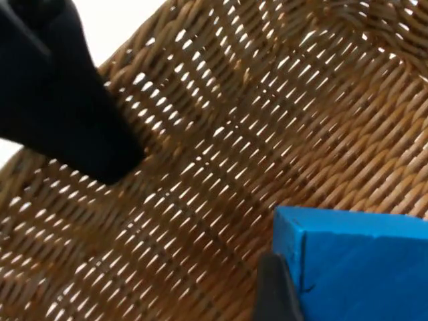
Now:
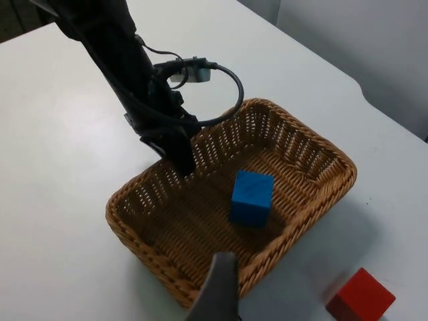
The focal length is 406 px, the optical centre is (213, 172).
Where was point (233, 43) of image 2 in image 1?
out of view
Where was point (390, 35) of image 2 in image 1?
out of view
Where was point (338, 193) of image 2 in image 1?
out of view
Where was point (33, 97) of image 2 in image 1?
out of view
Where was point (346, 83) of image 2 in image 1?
out of view
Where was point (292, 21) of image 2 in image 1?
out of view
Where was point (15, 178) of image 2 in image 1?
out of view
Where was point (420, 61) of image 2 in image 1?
out of view
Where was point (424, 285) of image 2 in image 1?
out of view
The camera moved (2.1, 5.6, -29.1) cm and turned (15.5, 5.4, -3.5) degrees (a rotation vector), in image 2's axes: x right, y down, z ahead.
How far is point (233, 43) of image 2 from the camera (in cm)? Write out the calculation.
Match in image 1: out of view, so can't triangulate
Depth ~ 79.5 cm
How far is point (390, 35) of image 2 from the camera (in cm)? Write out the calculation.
Match in image 1: out of view, so can't triangulate
Depth ~ 68.9 cm
